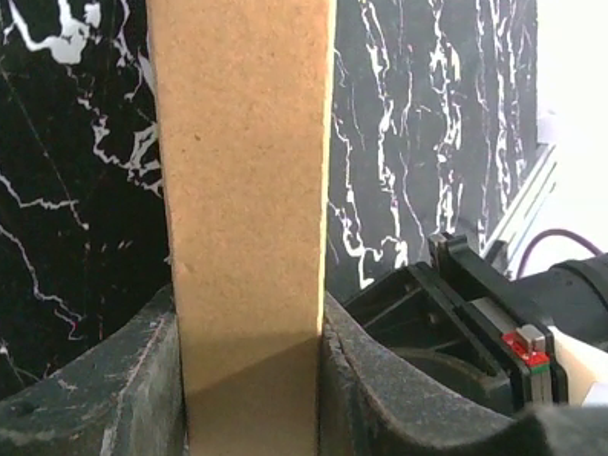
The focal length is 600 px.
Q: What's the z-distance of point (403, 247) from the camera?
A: 424 mm
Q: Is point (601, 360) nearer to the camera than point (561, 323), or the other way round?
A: Point (601, 360)
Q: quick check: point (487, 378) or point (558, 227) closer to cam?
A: Point (487, 378)
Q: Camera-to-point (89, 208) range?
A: 200 mm
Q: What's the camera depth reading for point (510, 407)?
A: 217 mm
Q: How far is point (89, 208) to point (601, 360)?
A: 179 mm
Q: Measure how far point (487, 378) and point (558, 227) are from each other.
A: 646 mm
